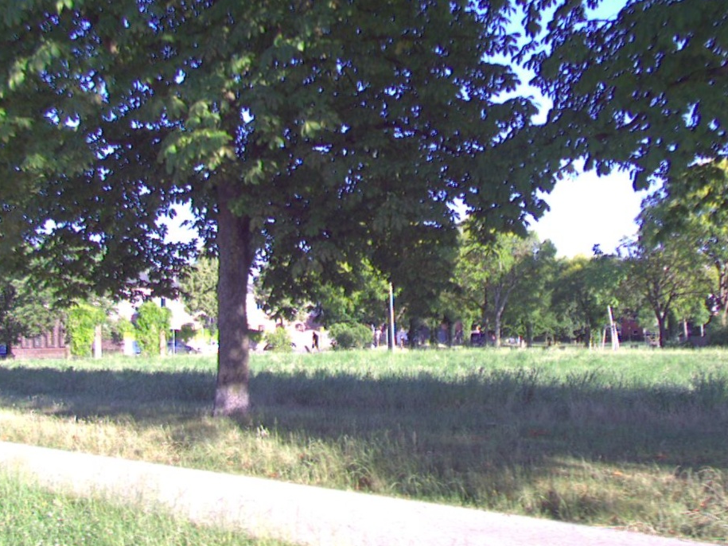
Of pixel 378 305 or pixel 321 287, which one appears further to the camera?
pixel 378 305

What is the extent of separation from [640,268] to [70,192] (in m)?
38.7

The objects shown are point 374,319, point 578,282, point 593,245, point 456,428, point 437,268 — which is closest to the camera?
point 456,428

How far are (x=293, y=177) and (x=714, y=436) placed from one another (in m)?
7.08

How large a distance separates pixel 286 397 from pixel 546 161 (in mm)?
8977

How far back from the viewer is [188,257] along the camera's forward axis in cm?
1553

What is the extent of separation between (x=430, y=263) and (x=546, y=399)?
13.9ft

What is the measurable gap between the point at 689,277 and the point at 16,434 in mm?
36971

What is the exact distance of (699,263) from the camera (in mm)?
41258

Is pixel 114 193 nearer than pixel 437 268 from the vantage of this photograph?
No

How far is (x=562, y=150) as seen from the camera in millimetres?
9199

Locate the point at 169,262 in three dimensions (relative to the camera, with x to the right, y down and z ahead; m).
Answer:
(-3.82, -0.20, 15.55)

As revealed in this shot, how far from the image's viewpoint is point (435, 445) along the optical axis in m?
8.94

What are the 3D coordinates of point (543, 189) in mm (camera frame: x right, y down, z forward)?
(2143, -968, 9676)

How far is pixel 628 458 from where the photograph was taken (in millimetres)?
7564

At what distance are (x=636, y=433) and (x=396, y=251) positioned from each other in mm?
4946

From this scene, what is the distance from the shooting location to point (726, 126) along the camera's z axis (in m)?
8.16

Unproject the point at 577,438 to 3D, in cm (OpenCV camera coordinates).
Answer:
(237, 180, 880)

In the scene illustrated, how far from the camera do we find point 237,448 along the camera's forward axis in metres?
9.64

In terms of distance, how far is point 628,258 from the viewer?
149 feet

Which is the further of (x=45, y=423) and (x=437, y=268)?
(x=45, y=423)

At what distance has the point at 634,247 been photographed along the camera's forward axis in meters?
45.7

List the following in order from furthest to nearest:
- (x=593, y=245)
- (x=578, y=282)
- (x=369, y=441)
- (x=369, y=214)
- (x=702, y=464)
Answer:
(x=578, y=282), (x=593, y=245), (x=369, y=214), (x=369, y=441), (x=702, y=464)
